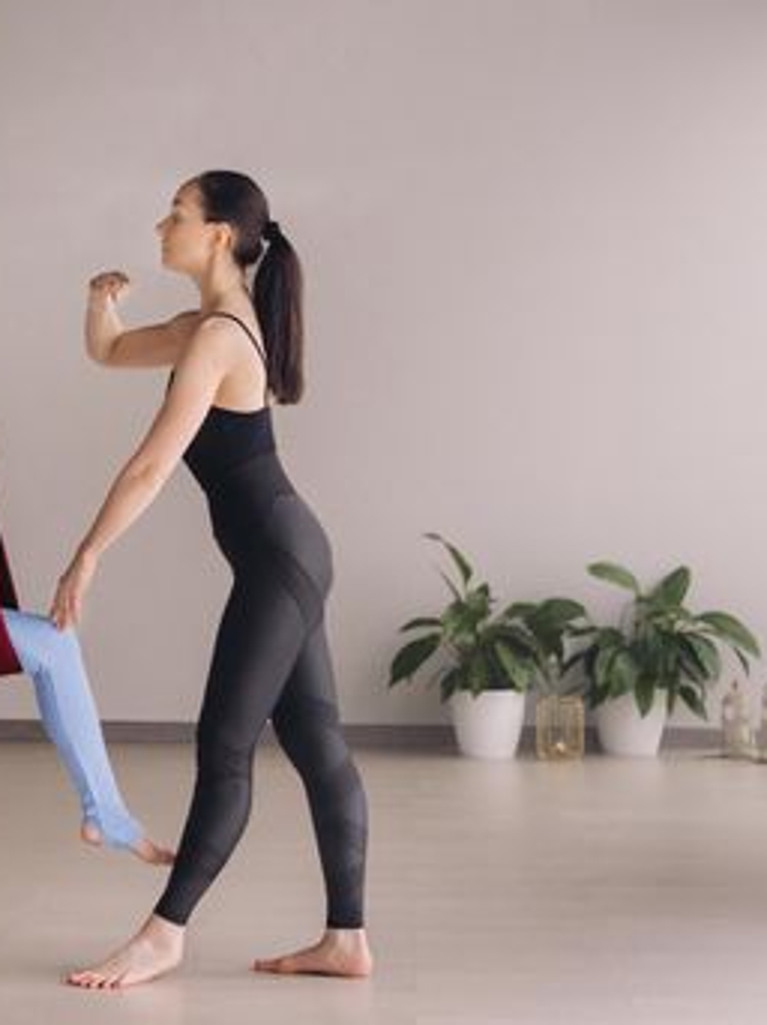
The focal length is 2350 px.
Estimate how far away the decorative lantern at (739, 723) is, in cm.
742.6
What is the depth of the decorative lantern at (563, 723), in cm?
743.4
